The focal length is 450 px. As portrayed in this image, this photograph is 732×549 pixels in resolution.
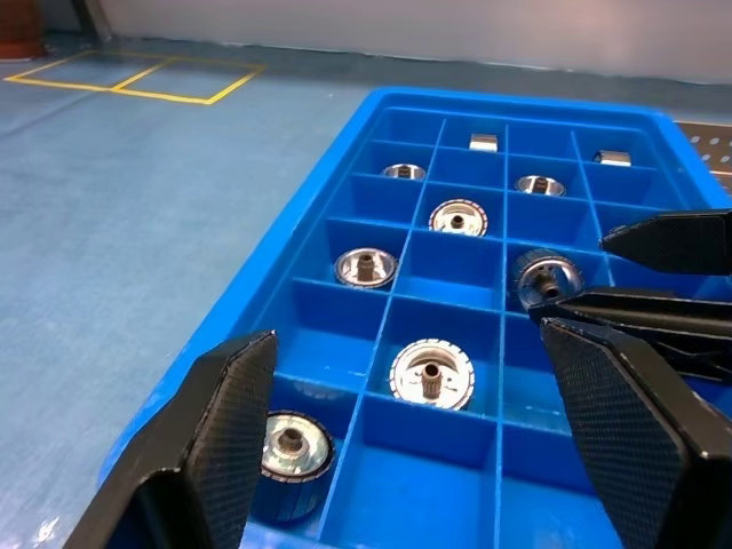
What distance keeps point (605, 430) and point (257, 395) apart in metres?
0.07

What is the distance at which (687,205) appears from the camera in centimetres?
27.1

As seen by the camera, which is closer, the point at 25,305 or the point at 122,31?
the point at 25,305

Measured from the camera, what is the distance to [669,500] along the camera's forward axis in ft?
0.20

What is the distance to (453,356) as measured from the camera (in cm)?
21.4

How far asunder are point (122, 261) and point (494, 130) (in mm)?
323

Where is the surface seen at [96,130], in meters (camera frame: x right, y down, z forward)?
(-0.321, -0.173, 0.525)

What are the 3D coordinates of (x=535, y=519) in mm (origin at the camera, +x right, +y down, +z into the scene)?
(66, 97, 178)

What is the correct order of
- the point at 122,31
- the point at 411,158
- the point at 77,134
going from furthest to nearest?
the point at 122,31 → the point at 77,134 → the point at 411,158

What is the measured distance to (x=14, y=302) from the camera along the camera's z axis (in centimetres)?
30.2

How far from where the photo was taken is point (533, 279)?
0.779 ft

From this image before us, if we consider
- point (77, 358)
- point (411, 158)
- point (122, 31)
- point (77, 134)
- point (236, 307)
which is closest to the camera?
point (236, 307)

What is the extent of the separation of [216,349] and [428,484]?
14.0 centimetres

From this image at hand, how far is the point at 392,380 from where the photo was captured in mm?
211

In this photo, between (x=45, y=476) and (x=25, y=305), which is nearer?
(x=45, y=476)

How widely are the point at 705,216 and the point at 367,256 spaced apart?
0.543 feet

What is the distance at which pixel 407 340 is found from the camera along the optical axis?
24.4 cm

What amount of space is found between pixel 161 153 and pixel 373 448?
0.41 meters

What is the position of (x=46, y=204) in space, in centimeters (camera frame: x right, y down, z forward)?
(-29.0, -6.6, 40.0)

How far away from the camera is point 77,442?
227 mm

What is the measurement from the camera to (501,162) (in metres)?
0.35

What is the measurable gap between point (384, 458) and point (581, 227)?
0.20 meters
